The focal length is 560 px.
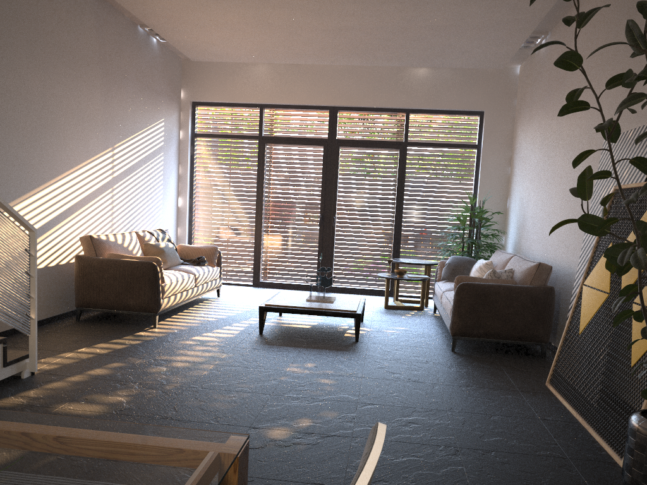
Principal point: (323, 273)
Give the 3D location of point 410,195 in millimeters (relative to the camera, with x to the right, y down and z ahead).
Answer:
(1360, -1219, 8757)

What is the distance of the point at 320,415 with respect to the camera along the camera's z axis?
3541 millimetres

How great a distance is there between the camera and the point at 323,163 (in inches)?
346

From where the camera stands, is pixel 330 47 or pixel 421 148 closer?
pixel 330 47

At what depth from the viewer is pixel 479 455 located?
3073 millimetres

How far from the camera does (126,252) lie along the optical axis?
625cm

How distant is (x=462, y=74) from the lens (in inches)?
327

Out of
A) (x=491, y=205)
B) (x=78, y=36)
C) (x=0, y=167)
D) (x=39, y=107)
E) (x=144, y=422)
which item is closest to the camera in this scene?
(x=144, y=422)

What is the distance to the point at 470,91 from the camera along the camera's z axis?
8.32 metres

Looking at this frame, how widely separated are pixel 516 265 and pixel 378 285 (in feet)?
11.0

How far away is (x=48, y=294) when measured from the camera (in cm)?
568

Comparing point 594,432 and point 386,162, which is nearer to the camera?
point 594,432

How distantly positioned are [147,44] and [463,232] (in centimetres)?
498

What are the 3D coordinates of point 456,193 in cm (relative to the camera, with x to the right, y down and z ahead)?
(206, -124, 867)

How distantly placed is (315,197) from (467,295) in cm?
416

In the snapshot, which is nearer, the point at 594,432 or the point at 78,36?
the point at 594,432

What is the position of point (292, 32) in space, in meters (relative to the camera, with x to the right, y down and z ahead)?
(-0.37, -2.92, 6.79)

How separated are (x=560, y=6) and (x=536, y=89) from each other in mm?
1397

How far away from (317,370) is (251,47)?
16.1ft

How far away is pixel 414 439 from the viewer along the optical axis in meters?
3.24

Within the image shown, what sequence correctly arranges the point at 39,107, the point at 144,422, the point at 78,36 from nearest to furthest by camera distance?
the point at 144,422 → the point at 39,107 → the point at 78,36

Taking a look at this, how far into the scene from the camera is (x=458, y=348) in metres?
5.56

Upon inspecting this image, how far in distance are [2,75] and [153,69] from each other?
3183 mm
